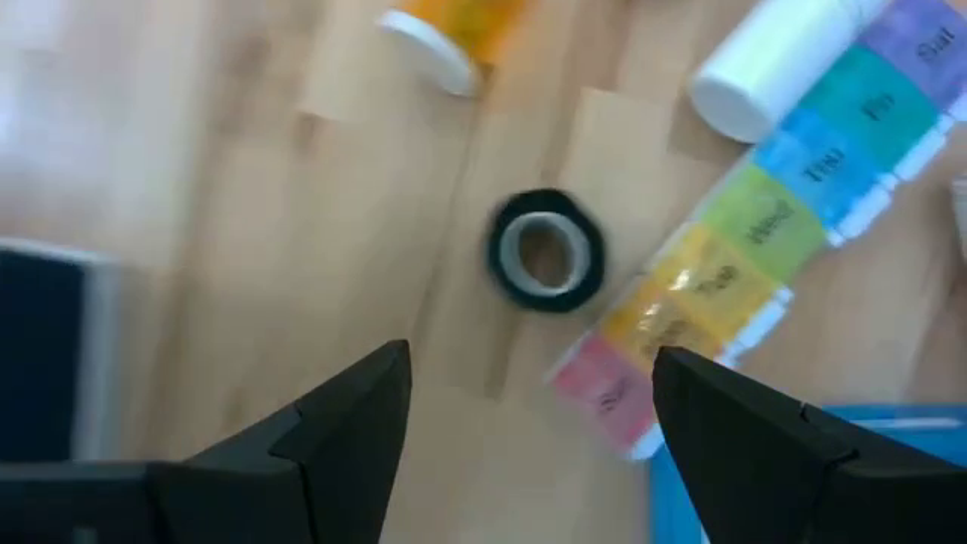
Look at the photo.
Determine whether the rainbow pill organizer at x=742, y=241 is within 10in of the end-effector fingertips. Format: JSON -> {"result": true}
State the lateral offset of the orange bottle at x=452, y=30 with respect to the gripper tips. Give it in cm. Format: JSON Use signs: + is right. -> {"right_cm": -2.6}
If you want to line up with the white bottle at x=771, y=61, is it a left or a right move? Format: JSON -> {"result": "right"}
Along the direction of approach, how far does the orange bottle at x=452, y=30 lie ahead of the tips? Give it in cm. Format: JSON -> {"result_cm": 14.1}
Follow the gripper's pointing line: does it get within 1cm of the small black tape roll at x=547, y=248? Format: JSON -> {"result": false}
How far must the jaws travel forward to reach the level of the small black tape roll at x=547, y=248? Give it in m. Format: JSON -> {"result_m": 0.142}
